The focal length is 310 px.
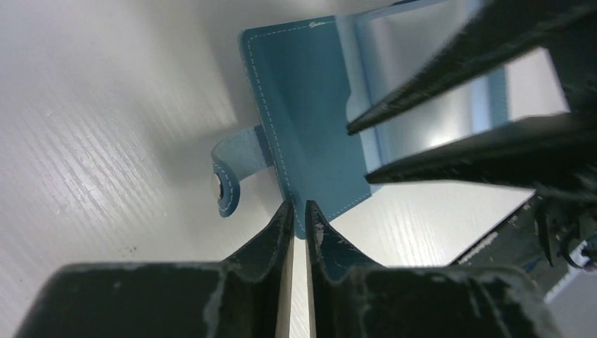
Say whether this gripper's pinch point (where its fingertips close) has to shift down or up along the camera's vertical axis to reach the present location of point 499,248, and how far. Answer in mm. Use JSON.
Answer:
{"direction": "down", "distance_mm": 51}

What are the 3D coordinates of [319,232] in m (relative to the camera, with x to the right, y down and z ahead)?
(0.006, 0.021, 0.101)

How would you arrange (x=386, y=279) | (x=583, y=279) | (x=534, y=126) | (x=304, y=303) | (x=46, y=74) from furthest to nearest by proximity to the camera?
(x=583, y=279)
(x=304, y=303)
(x=46, y=74)
(x=534, y=126)
(x=386, y=279)

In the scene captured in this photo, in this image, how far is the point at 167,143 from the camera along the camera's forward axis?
0.473 feet

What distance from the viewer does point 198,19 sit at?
14.0 cm

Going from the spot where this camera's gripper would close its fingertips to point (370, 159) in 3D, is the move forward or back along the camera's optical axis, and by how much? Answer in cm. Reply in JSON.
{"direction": "forward", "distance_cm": 2.8}

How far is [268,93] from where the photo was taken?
0.477 ft

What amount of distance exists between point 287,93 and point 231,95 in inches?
1.12

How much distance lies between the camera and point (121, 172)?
0.138 meters

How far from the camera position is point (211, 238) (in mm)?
161

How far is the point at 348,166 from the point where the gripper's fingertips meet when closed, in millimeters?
38

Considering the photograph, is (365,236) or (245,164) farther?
(365,236)

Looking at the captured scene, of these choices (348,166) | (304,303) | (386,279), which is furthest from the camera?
(304,303)

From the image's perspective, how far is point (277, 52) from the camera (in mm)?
144

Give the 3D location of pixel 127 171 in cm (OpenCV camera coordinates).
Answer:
(-8.1, 0.1, 13.9)

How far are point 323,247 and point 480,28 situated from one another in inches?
2.87

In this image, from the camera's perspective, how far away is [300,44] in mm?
148

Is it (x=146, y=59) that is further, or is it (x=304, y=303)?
(x=304, y=303)

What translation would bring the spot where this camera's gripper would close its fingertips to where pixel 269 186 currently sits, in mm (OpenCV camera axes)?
(-17, -9, 20)

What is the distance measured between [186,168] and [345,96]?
0.293 feet

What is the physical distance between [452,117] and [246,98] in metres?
0.143

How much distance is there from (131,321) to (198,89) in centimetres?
13.2

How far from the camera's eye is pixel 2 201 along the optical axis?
0.123m

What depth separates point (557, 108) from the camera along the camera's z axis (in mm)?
269

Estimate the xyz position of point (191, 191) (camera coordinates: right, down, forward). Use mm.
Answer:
(-56, 11, 152)

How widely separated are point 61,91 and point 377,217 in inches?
7.17
